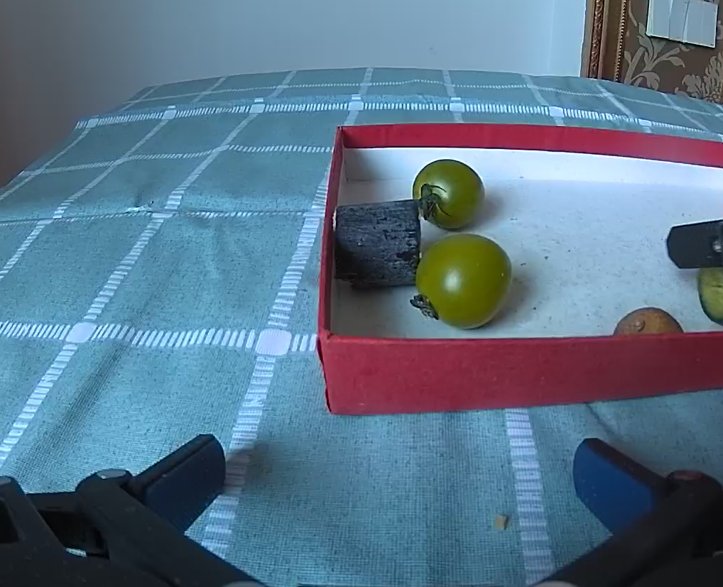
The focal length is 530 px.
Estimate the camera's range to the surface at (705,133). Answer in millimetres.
421 mm

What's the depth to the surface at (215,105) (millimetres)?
474 mm

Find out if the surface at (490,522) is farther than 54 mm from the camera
Yep

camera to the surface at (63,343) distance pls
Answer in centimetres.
20.5 cm

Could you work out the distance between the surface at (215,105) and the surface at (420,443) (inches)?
16.5 in

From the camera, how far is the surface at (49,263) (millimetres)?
260 mm

